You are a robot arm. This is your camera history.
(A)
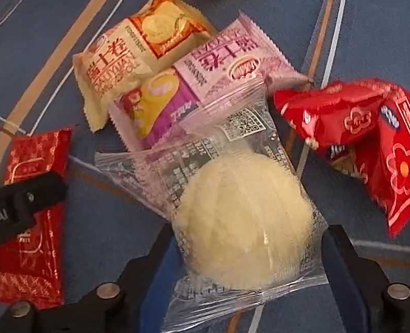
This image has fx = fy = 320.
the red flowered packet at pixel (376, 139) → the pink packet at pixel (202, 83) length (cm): 8.6
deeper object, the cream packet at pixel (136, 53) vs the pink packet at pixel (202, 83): cream packet
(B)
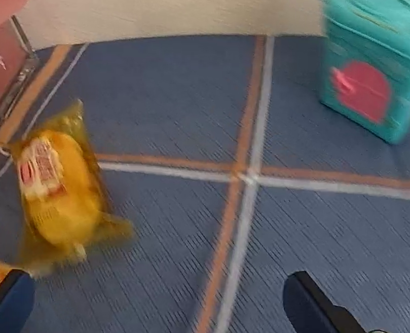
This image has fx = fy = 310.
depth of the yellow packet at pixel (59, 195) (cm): 14.9
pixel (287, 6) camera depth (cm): 25.7
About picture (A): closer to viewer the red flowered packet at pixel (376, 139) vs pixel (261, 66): red flowered packet at pixel (376, 139)
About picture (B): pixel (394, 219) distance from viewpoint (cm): 16.3
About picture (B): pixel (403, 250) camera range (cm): 15.2
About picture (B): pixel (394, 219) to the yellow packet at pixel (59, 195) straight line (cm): 19.4
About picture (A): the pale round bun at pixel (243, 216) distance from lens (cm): 10.6
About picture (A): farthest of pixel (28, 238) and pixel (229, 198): pixel (28, 238)
